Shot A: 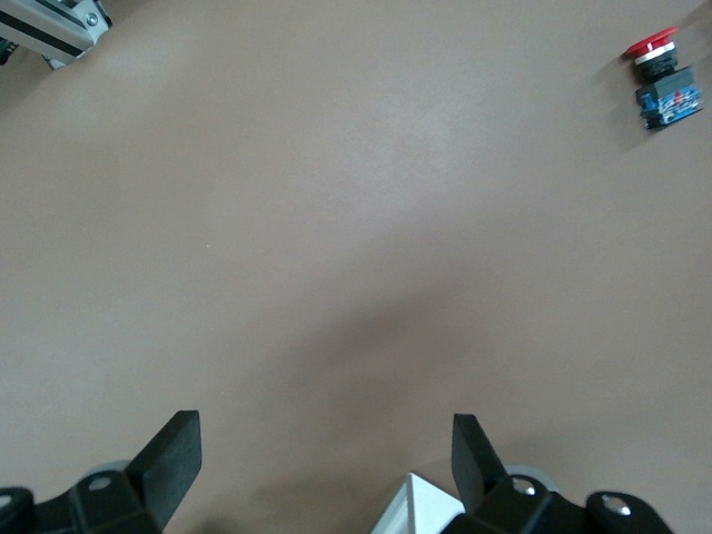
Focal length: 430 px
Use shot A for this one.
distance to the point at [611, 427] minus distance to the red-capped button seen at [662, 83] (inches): 3.1
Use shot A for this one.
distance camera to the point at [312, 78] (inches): 16.7
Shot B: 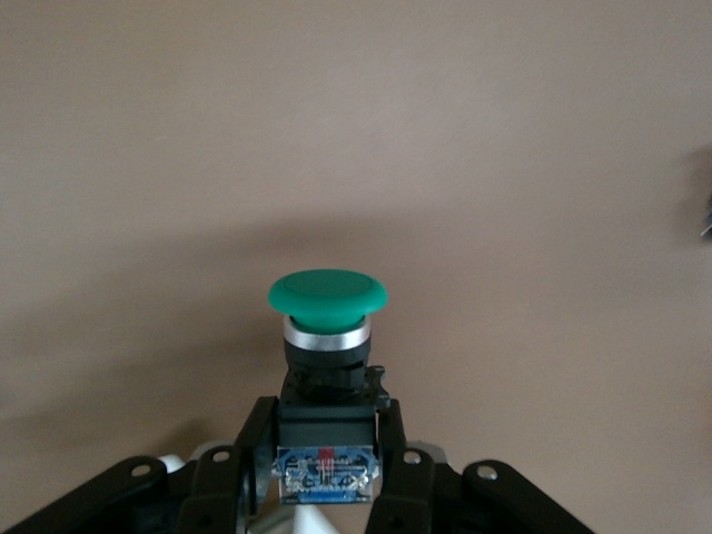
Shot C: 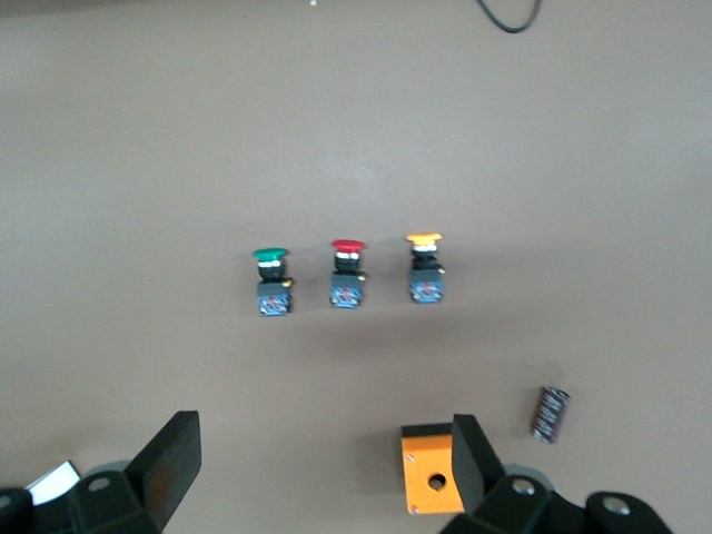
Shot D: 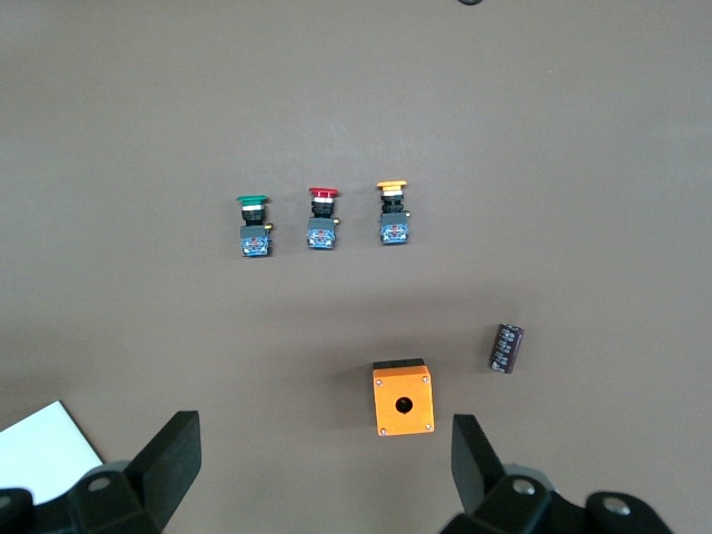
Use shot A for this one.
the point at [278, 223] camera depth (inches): 17.6
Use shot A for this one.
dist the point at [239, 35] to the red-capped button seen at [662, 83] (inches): 15.5
